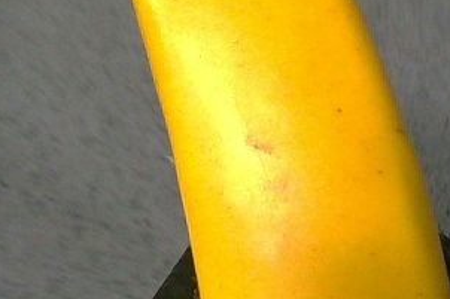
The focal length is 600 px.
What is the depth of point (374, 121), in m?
0.077
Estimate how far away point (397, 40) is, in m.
0.305
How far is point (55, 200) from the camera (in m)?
0.280
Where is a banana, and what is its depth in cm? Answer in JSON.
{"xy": [277, 140], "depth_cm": 7.4}
